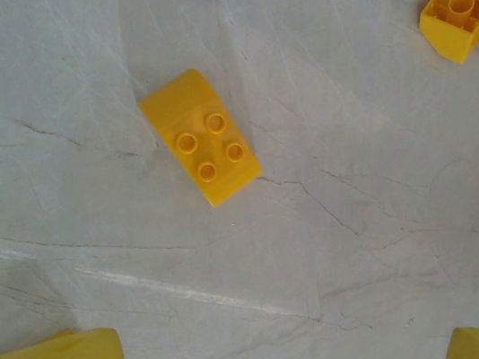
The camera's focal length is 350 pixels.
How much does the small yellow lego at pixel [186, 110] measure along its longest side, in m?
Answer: 0.060 meters
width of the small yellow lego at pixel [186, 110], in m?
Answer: 0.031 meters
